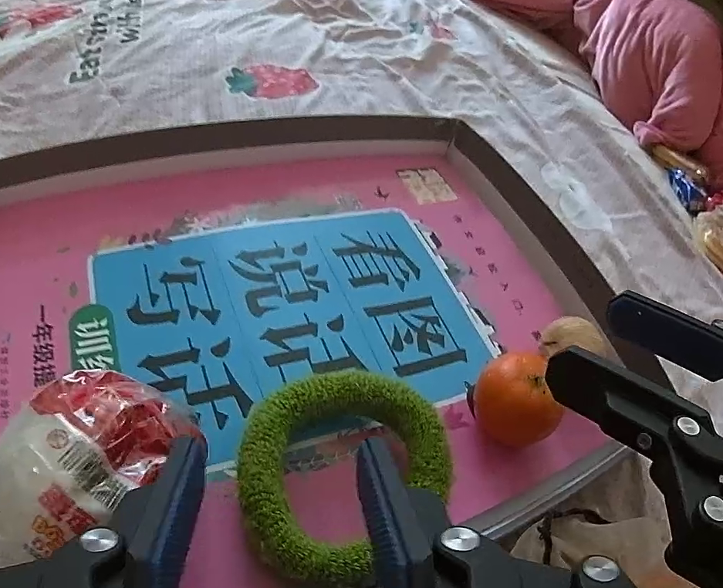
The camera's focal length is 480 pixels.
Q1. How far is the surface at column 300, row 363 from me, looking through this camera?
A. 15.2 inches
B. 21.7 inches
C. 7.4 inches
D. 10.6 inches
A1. C. 7.4 inches

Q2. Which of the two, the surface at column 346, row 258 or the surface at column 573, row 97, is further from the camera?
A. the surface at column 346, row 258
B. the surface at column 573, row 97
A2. B. the surface at column 573, row 97

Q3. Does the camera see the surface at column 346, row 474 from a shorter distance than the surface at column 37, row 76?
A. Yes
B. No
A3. A. Yes

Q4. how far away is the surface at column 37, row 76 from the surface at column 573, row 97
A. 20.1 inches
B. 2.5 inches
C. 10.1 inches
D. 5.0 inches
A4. A. 20.1 inches

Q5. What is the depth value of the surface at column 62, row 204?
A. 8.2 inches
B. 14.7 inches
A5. A. 8.2 inches

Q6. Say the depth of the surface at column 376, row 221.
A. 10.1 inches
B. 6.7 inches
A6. A. 10.1 inches

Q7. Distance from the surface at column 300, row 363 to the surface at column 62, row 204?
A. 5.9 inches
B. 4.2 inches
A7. A. 5.9 inches

